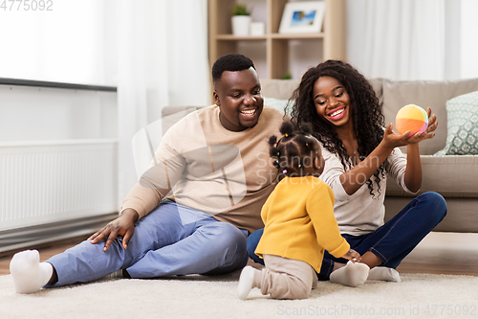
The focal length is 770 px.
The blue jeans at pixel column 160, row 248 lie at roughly 8 feet from the camera.
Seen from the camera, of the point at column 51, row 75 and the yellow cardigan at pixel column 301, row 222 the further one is the point at column 51, row 75.
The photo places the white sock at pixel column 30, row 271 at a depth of 7 feet.
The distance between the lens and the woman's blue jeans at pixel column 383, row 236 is 8 feet.
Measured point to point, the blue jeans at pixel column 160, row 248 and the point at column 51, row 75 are 4 feet apart.
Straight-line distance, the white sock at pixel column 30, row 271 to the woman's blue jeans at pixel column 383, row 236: 3 feet.
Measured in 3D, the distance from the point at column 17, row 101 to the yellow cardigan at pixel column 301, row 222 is 5 feet.
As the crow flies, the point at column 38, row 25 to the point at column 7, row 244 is 3 feet.
